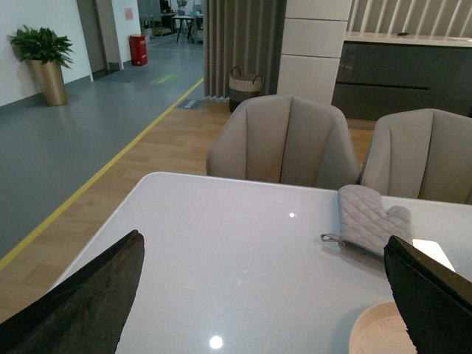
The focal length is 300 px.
[request] Estimate the distance between the fingertips and the plate @ <379, 330>.
Options: 247.2cm | 43.1cm | 138.1cm | 77.2cm
[reply] 43.1cm
